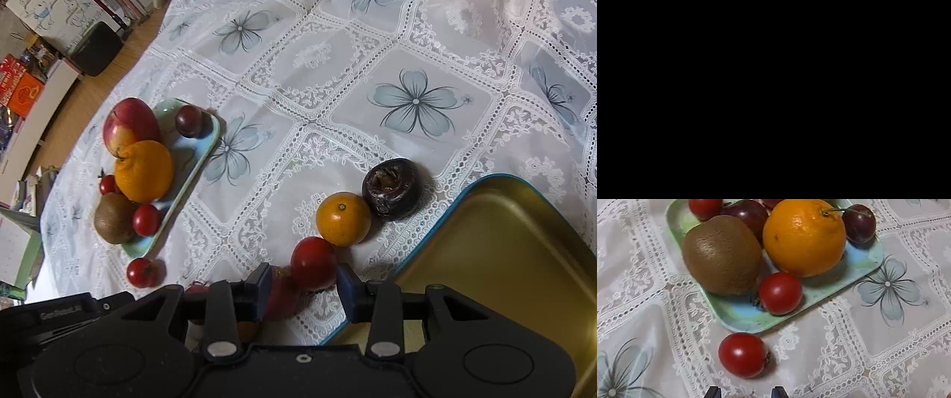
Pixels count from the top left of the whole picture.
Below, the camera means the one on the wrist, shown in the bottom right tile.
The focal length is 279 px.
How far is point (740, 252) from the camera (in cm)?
19.4
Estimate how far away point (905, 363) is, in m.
0.226
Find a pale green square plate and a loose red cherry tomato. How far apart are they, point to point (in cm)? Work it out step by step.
Pale green square plate: pixel (868, 260), depth: about 25.6 cm
Loose red cherry tomato: pixel (743, 354), depth: about 19.1 cm
Difference in the image plane: about 15.1 cm
Depth difference = 25.6 - 19.1 = 6.5 cm
Total distance = sqrt(difference in the image plane^2 + depth difference^2) = sqrt(15.1^2 + 6.5^2) = 16.4 cm
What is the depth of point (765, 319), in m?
0.222
